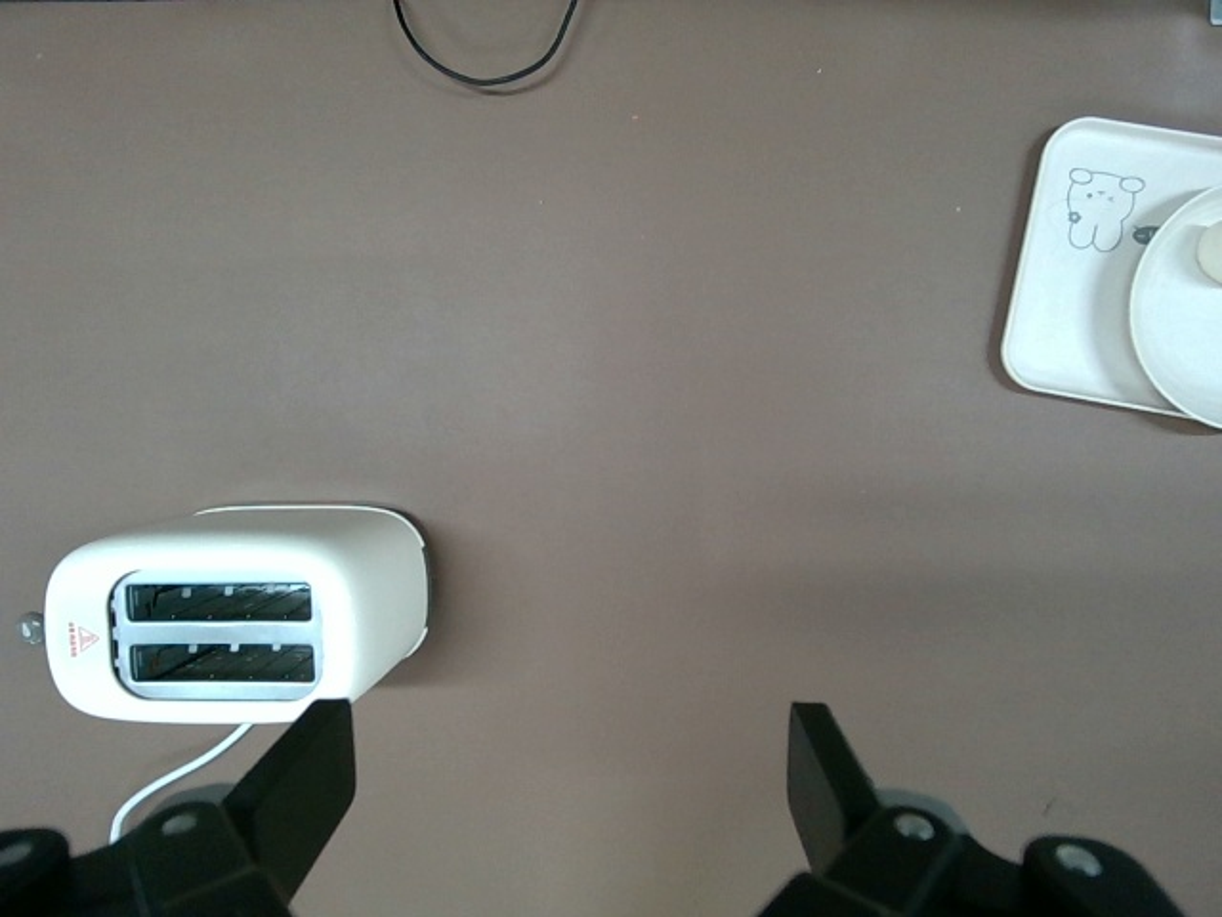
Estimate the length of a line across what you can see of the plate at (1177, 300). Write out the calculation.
Real span ~ 15.5 cm
Edge pixels: (1176, 213), (1176, 405)
Span in the image = 405 - 213 = 192 px
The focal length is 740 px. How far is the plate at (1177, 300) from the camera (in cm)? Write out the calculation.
Depth = focal length * real span / span in the image = 740 * 15.5 / 192 = 59.7 cm
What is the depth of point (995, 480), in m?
0.619
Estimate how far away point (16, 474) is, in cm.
65.9
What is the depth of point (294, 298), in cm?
63.8
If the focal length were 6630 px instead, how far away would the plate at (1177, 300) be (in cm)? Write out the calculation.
Depth = focal length * real span / span in the image = 6630 * 15.5 / 192 = 535.2 cm
